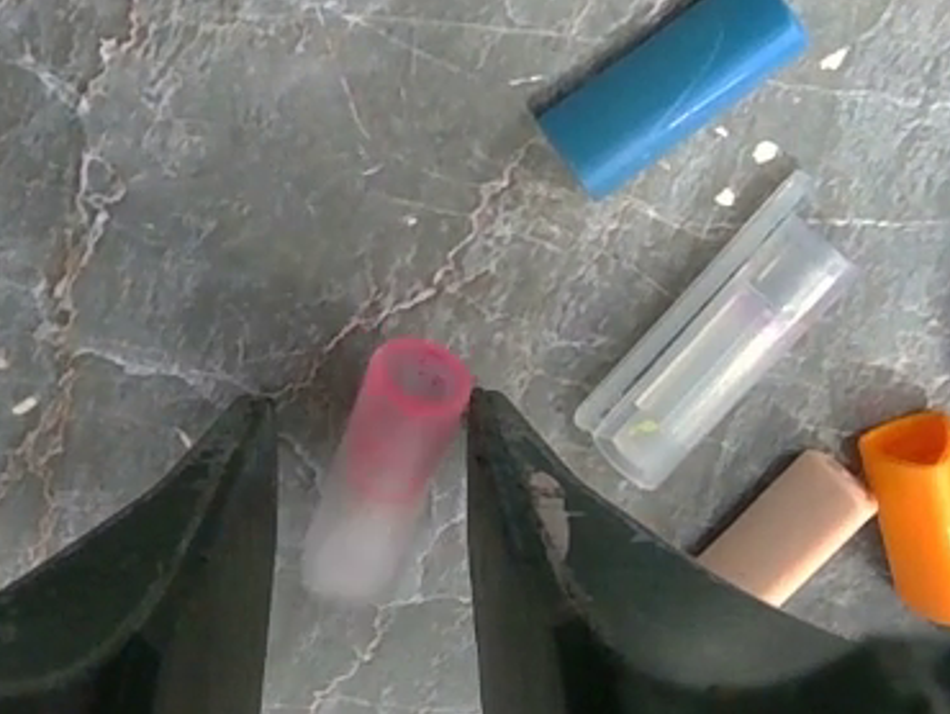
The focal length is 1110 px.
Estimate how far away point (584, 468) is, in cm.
15.7
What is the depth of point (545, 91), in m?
0.135
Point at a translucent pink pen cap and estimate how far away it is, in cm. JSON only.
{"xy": [417, 386], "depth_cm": 14.8}
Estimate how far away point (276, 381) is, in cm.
15.0
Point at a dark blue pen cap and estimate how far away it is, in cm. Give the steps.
Location: (704, 60)
Endpoints: (566, 160), (783, 1)
Size in pixels = √((783 - 566)² + (160 - 1)²) = 269 px
Actual size ≈ 3.0 cm
Depth = focal length × actual size / size in pixels = 1110 × 3.0 / 269 = 12.4 cm
